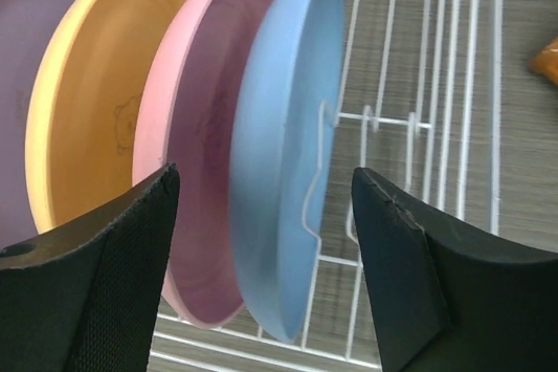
Which way does the lilac plate at (1, 17) travel if it's shoved inward, toward the photo's middle, left or right?
right

To retreat from the yellow plate at (60, 129), should a gripper at the image's centre head right or left in the picture?
right

